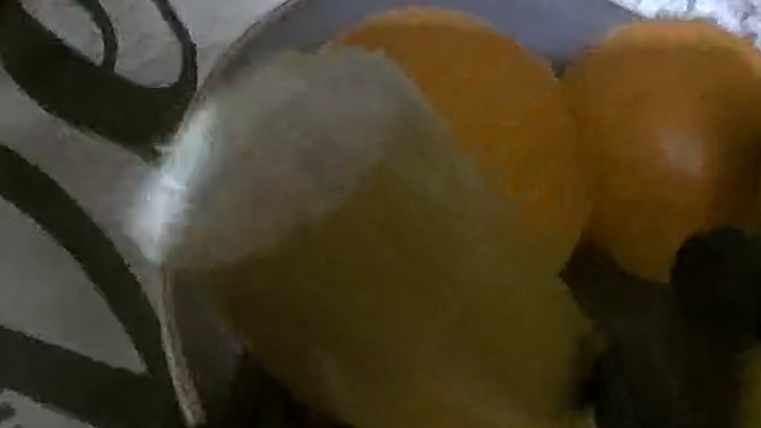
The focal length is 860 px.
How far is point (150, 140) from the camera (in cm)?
18.8
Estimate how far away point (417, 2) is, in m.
0.22
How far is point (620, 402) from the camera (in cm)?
10.6
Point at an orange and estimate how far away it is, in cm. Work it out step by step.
Location: (494, 93)
Opposite edges: (400, 8), (588, 206)
Span in pixels = √((588 − 400)² + (206 − 8)²) = 273 px
Actual span ≈ 5.3 cm
Distance = focal length × actual span / span in pixels = 860 × 5.3 / 273 = 16.7 cm
